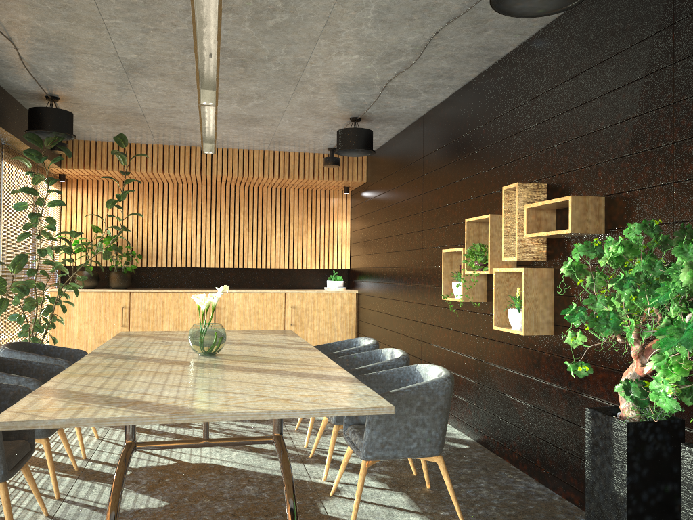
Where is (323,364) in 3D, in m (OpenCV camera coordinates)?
(-0.17, 0.74, 4.27)

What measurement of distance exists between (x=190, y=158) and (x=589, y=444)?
7812 millimetres

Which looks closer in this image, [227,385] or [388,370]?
[227,385]

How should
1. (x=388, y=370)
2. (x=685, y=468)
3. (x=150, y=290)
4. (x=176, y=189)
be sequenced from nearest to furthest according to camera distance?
(x=685, y=468) < (x=388, y=370) < (x=150, y=290) < (x=176, y=189)

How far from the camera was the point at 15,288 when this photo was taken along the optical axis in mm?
6571

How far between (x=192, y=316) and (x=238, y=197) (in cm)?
224

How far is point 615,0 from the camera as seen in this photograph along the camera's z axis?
3797mm

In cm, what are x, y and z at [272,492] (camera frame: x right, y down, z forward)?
(-53, 167, 431)

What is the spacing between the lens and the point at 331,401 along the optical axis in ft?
9.99

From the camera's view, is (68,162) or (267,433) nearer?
(267,433)

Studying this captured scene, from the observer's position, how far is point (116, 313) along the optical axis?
9431mm

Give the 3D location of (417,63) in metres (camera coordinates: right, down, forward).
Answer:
(0.65, -1.79, 5.48)

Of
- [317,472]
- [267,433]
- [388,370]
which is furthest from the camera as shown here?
[267,433]

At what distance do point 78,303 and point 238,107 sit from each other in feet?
14.6

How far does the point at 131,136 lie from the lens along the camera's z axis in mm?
8593

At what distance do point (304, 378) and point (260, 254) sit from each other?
6.99 m

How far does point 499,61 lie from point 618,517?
12.6 ft

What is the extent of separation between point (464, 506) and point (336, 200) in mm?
7369

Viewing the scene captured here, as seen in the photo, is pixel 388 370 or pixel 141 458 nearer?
pixel 388 370

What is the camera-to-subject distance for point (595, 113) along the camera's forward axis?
13.0ft

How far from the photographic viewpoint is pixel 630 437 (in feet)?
9.39

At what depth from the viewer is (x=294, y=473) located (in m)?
4.72

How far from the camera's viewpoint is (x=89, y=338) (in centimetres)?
933
